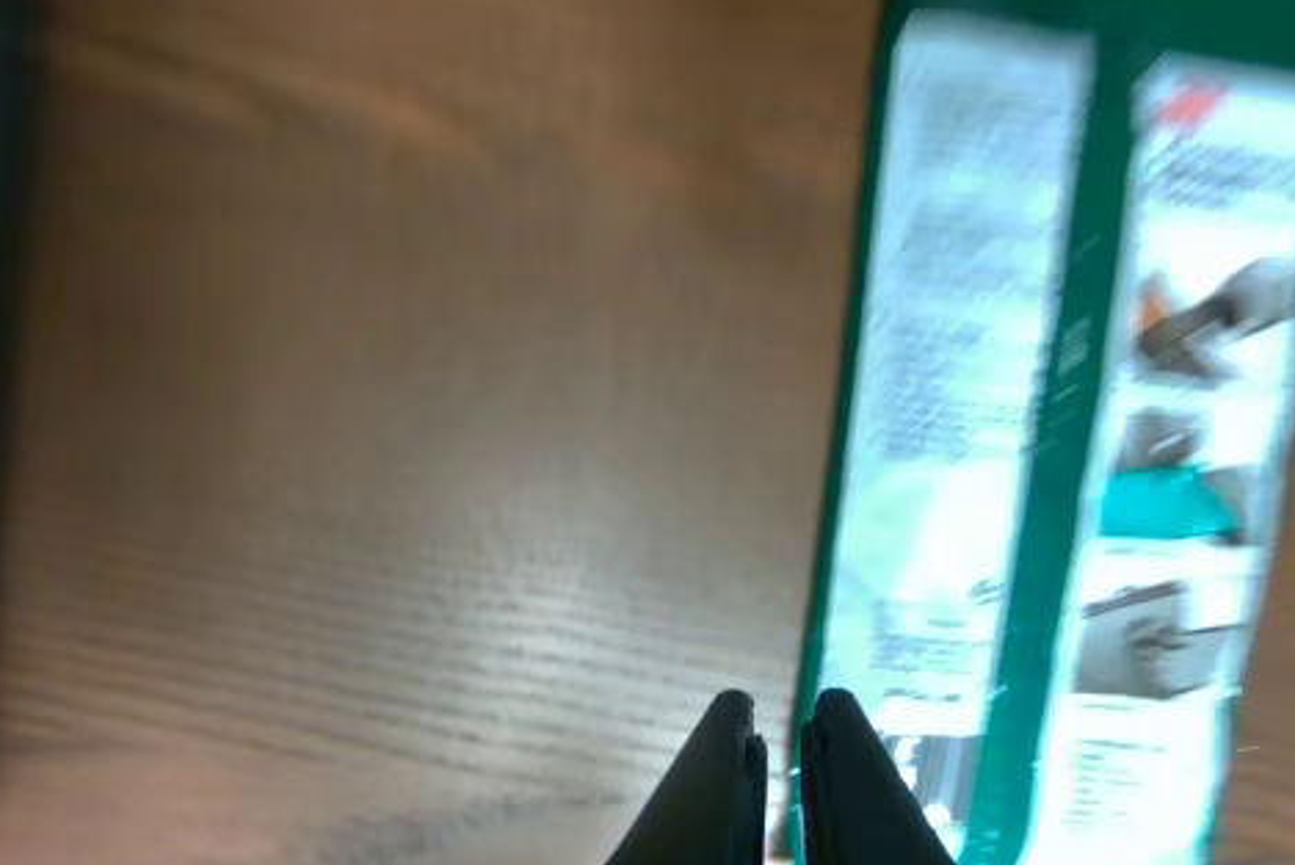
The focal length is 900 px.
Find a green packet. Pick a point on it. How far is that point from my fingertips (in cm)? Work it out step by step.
Where the fingertips would meet: at (771, 737), depth: about 9.5 cm
Green packet: at (1114, 95), depth: about 24.0 cm
Forward = object depth - fingertip depth = 24.0 - 9.5 = 14.5 cm
Right of the fingertips: about 9.1 cm
Down from the fingertips: about -12.1 cm
Straight-line distance = sqrt(forward^2 + right^2 + down^2) = sqrt(14.5^2 + 9.1^2 + (-12.1)^2) = 21.0 cm
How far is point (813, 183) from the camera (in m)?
0.246
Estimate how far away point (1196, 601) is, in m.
0.263
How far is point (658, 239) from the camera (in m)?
0.245
